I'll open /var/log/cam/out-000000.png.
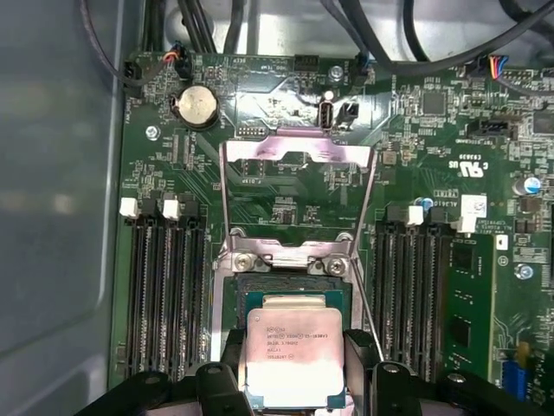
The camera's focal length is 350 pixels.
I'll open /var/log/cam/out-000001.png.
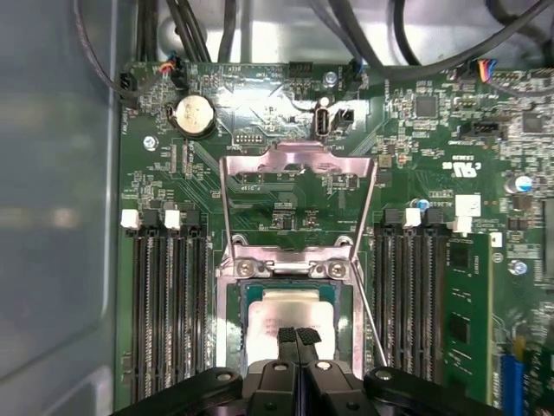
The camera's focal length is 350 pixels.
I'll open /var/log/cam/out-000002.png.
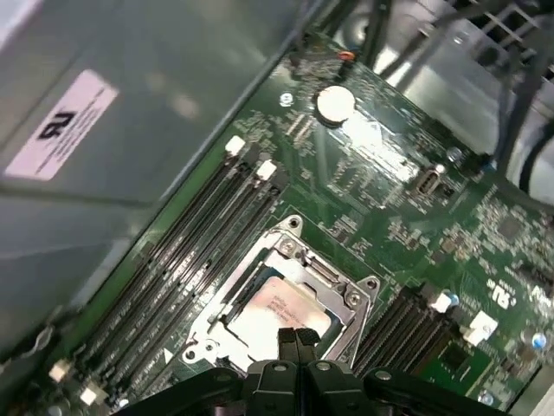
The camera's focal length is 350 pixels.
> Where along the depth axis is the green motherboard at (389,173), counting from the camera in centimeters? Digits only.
19.5
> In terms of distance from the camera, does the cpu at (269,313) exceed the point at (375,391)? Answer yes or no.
Yes.
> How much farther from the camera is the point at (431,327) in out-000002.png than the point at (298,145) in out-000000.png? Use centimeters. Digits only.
5.7
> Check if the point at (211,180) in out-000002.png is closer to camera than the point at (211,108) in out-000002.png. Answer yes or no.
No.
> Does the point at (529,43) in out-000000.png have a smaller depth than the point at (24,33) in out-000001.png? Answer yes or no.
No.
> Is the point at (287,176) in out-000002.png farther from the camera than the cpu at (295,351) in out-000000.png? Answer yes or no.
Yes.
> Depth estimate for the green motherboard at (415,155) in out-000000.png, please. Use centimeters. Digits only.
17.8
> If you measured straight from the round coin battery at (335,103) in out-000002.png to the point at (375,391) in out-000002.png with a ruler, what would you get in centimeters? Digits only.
14.2
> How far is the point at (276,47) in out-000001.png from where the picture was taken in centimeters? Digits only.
19.7
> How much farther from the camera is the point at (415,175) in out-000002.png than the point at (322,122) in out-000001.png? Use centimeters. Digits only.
2.6
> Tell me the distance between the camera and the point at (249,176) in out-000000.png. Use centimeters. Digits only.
17.8
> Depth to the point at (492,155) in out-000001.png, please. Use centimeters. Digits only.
18.2
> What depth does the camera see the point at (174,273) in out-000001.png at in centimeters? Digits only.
17.7
